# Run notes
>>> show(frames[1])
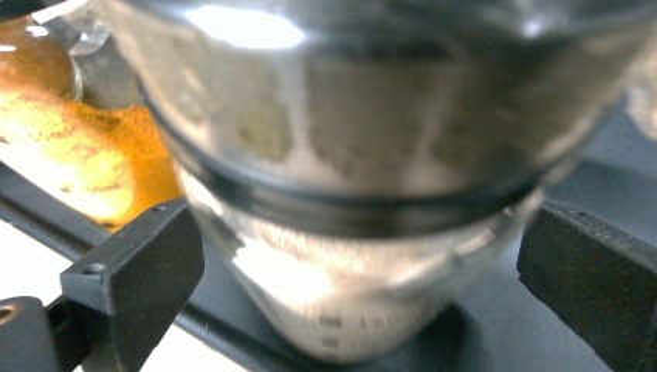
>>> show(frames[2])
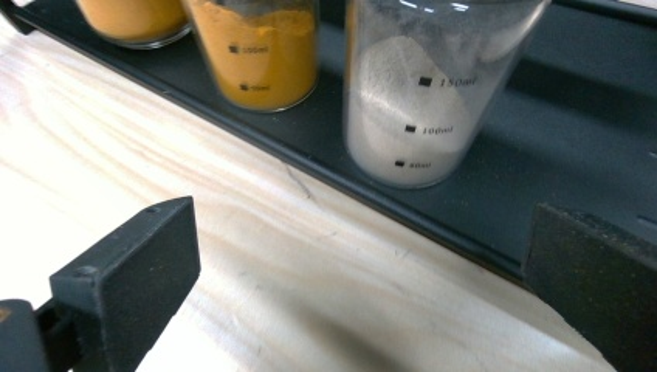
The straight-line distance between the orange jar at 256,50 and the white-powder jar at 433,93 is 79 mm.
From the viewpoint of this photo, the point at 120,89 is 204 mm away.
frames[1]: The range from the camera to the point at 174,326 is 117 mm.
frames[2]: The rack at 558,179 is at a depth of 151 mm.
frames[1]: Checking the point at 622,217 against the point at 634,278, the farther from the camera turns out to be the point at 622,217.
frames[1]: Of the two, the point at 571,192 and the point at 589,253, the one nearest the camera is the point at 589,253.
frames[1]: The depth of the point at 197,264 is 88 mm.
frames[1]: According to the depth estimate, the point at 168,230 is 74 mm from the camera.
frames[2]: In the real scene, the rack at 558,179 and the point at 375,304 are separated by 100 mm, point to point.
